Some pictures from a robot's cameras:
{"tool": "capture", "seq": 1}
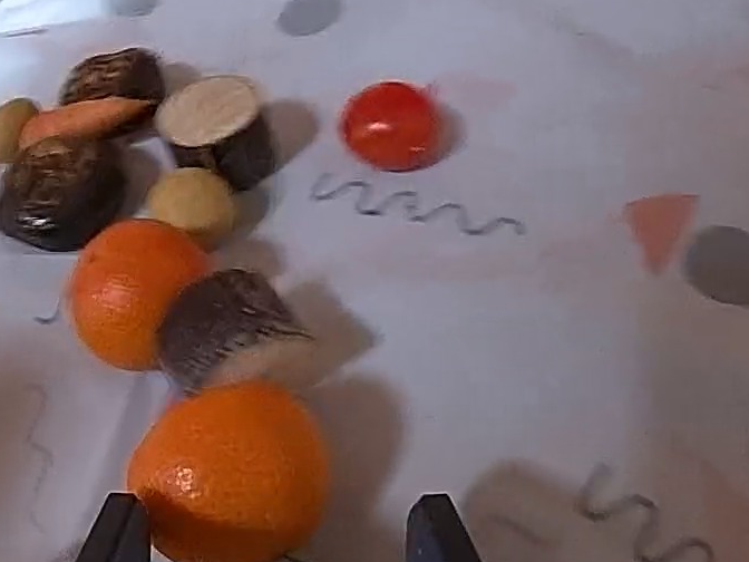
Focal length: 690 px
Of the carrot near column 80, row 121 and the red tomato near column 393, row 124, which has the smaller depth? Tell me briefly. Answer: The nearer one is the red tomato.
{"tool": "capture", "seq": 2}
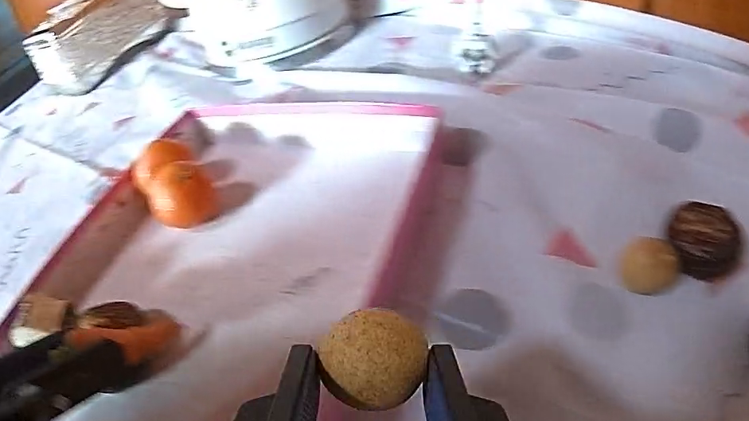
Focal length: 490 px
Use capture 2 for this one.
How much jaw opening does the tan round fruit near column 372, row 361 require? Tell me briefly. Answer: Around 0.025 metres, I'd say.
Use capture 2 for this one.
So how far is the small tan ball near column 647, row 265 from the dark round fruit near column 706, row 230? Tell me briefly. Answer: 0.040 metres
